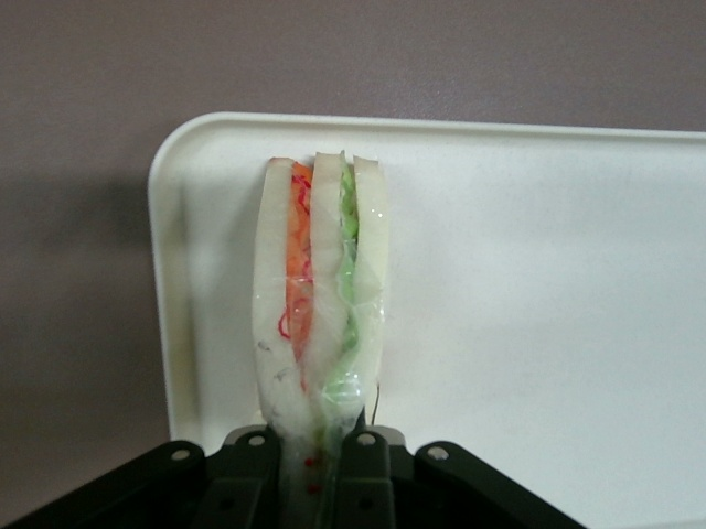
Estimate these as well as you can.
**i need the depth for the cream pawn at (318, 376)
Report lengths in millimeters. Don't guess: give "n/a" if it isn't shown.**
n/a

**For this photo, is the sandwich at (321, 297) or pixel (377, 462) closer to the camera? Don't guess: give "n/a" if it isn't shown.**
pixel (377, 462)

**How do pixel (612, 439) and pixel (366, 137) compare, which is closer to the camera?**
pixel (366, 137)

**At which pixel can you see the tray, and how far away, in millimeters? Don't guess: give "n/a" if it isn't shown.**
(528, 331), 234 mm

